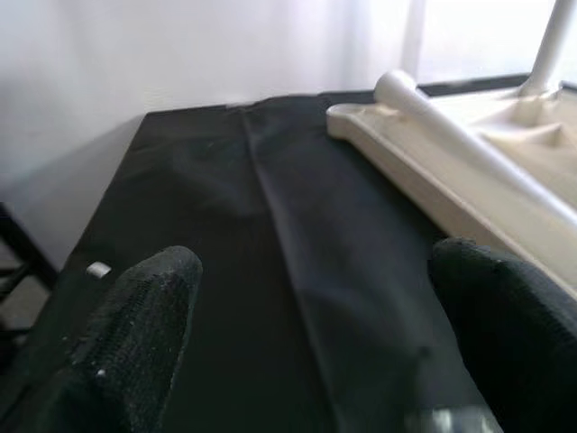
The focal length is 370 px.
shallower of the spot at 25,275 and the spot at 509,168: The spot at 509,168
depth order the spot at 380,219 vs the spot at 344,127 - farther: The spot at 344,127
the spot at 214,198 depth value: 388 millimetres
